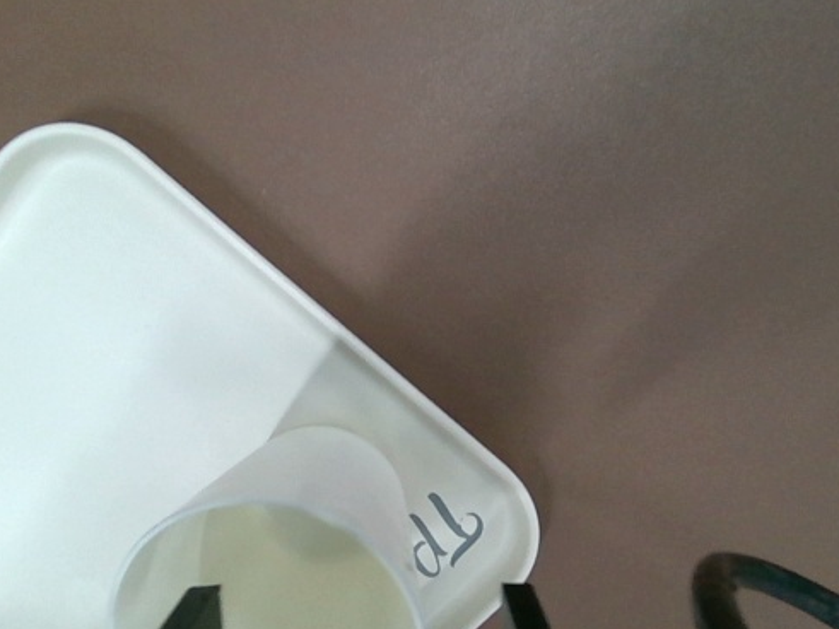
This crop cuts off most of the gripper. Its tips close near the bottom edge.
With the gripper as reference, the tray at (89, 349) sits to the left.
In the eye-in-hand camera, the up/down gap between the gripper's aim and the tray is 2.3 in up.
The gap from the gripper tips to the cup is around 3.0 in.
